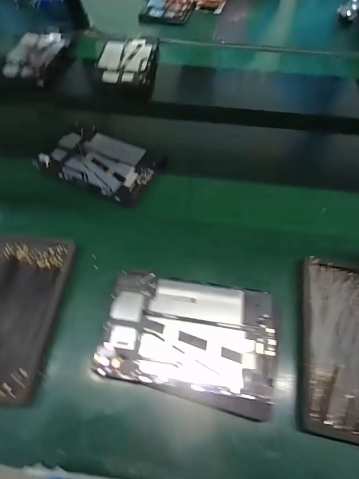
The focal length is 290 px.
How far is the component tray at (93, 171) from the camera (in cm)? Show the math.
Opposite edges: (39, 153), (141, 196)
True size ≈ 23.2 cm
Size in pixels = sqrt((141 - 39)^2 + (196 - 153)^2) = 111 px
Depth = focal length * true size / size in pixels = 290 * 23.2 / 111 = 60.6 cm
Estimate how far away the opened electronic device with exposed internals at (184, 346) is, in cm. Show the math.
Opposite edges: (109, 313), (277, 362)
True size ≈ 25.3 cm
Size in pixels = sqrt((277 - 109)^2 + (362 - 313)^2) = 175 px
Depth = focal length * true size / size in pixels = 290 * 25.3 / 175 = 41.9 cm
